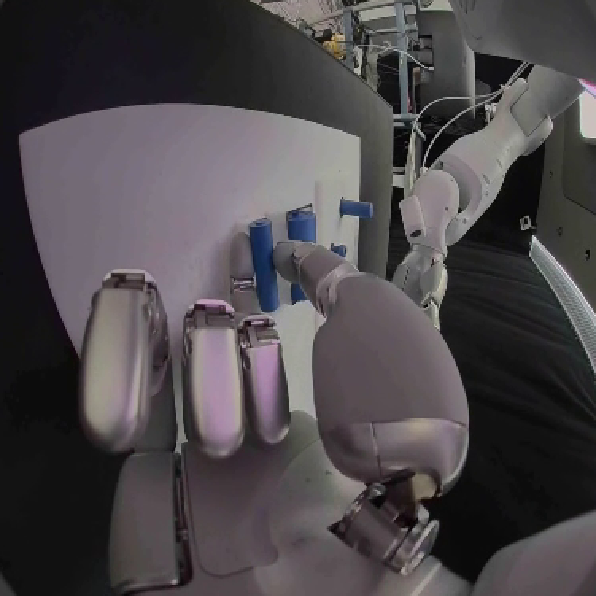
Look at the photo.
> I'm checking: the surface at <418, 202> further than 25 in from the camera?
No
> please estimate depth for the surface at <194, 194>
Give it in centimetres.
11
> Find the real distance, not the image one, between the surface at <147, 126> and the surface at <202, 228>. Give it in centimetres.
6
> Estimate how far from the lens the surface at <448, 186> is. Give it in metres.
0.28
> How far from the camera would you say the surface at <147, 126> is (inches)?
3
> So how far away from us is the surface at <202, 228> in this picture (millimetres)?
120
